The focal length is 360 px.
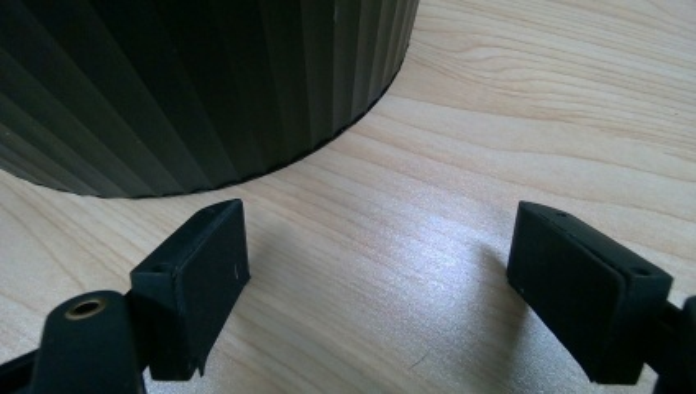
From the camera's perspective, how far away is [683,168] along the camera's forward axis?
119 millimetres

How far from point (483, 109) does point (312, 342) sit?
0.100m

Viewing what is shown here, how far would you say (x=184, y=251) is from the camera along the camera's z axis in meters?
0.063

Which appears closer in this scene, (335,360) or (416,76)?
(335,360)

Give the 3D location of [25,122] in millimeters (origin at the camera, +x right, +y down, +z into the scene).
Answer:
(-69, -16, 76)

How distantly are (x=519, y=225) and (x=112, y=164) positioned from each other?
0.105 metres

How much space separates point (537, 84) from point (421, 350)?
0.362 feet

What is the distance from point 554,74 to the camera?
0.140 m

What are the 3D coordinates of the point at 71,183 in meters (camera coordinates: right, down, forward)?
(-0.080, -0.004, 0.103)

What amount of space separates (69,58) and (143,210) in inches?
2.23

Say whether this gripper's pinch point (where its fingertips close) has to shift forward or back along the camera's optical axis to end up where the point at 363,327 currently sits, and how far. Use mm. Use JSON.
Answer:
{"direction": "back", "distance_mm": 19}

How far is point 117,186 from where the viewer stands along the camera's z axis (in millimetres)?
104

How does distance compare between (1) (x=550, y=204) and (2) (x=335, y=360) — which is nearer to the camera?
(2) (x=335, y=360)

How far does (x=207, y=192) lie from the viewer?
0.114 metres

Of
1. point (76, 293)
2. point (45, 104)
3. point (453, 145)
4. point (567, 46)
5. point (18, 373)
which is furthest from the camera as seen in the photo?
point (567, 46)

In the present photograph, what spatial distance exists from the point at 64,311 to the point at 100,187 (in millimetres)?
62

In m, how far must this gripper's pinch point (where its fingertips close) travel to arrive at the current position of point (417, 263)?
0.018

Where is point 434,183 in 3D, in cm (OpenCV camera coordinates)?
(2.8, -0.5, 11.6)

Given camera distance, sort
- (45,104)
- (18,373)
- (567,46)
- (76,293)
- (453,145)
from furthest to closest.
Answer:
(567,46) → (453,145) → (76,293) → (45,104) → (18,373)

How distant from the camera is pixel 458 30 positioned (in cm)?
15.3

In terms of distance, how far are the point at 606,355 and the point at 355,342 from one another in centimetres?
5.4

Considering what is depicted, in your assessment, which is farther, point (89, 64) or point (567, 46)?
point (567, 46)

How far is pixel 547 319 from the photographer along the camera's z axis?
77 millimetres

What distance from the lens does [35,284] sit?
9.9 centimetres

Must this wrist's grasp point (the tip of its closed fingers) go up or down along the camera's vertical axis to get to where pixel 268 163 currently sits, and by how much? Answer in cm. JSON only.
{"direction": "up", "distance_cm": 1.9}

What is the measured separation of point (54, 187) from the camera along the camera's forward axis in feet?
0.360

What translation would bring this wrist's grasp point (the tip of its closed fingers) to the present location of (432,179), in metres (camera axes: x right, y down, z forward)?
(0.019, -0.014, 0.004)
